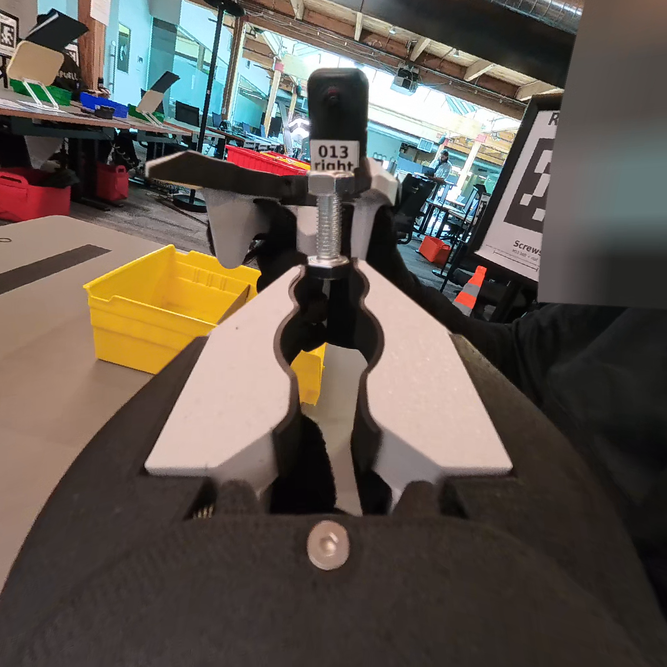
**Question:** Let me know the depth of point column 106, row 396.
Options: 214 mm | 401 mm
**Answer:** 401 mm

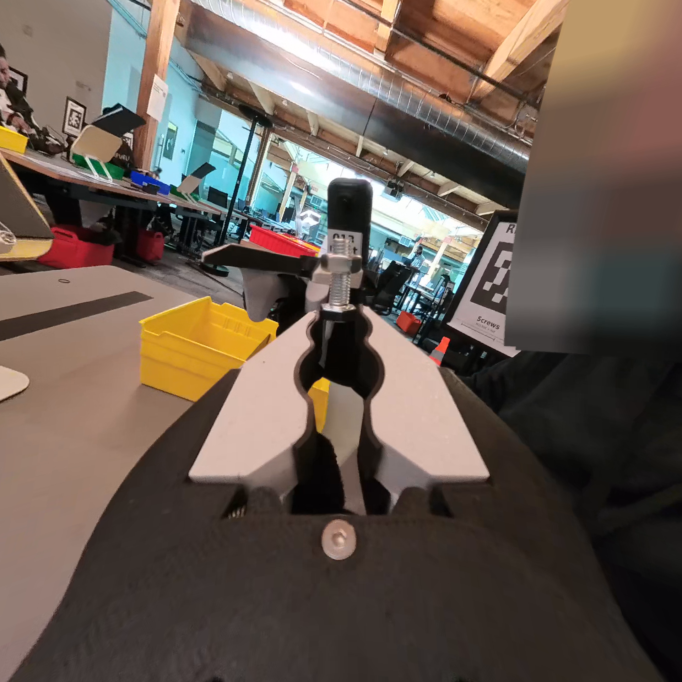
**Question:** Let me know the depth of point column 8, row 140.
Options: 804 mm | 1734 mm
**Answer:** 1734 mm

